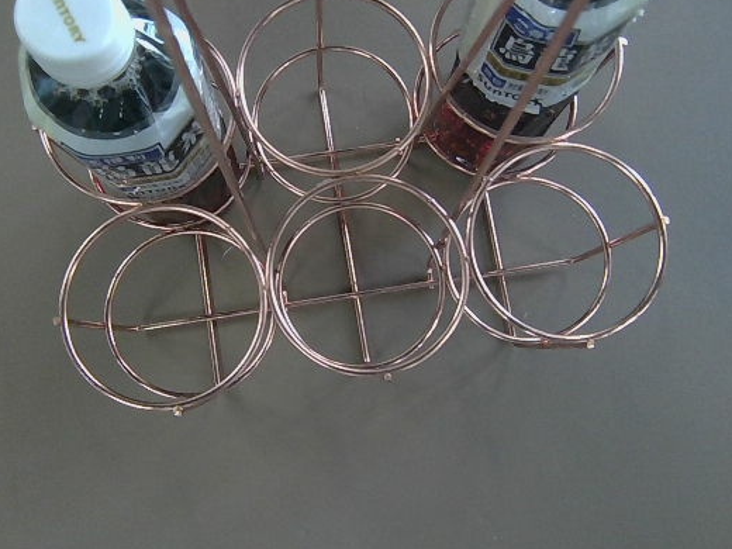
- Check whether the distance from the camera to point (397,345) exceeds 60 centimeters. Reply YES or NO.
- NO.
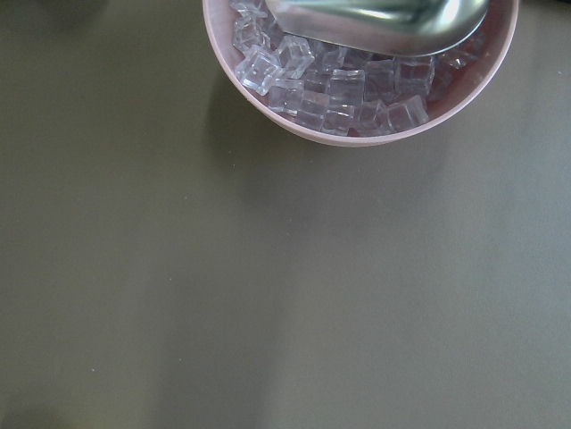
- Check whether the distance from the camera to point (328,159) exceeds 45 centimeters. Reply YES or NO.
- NO.
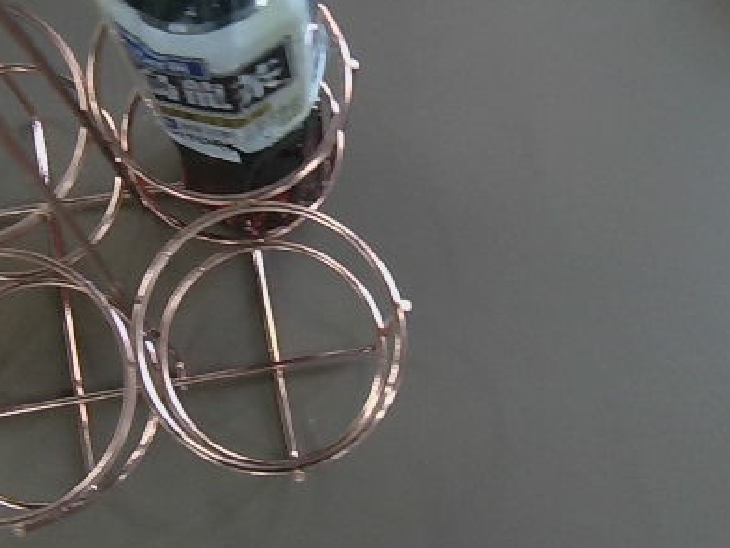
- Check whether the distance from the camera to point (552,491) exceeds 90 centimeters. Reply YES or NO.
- NO.
